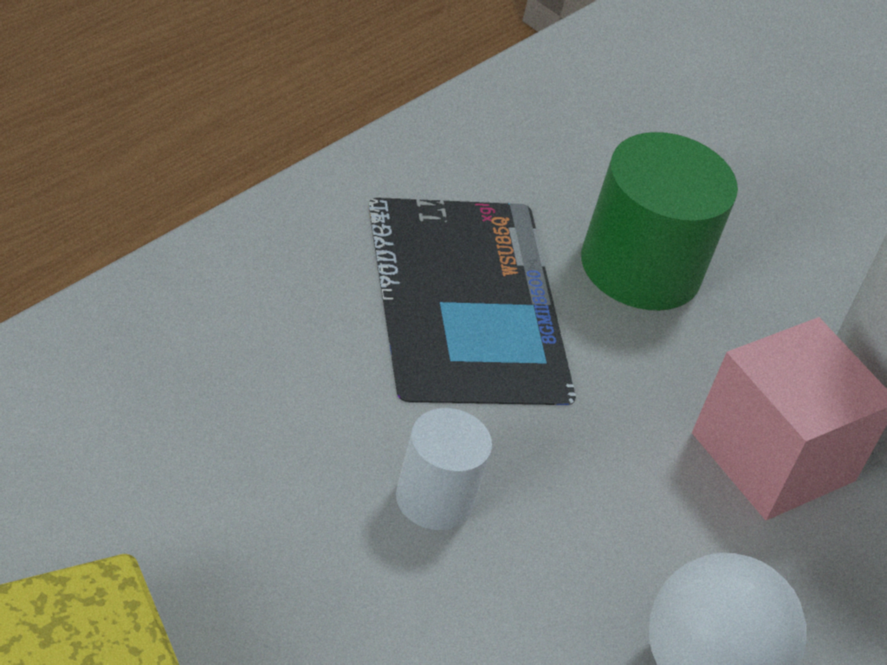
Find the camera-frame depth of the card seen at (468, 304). Approximately 555 millimetres.
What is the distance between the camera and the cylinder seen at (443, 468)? Approximately 475 millimetres.
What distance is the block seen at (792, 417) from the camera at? The camera is 497 millimetres from the block seen at (792, 417).
